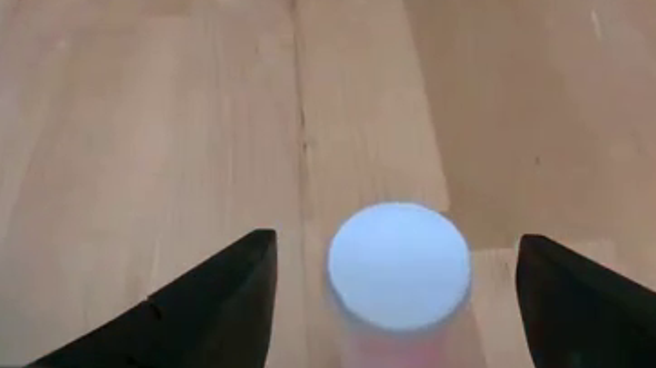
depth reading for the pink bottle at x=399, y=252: 11.3 cm
